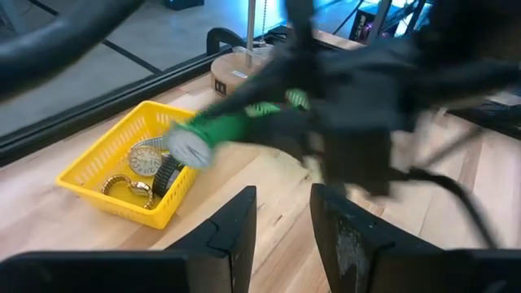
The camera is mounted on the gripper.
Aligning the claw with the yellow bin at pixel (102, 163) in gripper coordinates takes 19 cm to the left and 6 cm down.
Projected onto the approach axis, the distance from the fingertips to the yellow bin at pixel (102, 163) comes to 18 cm.
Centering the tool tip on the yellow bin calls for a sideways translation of 19 cm to the left.
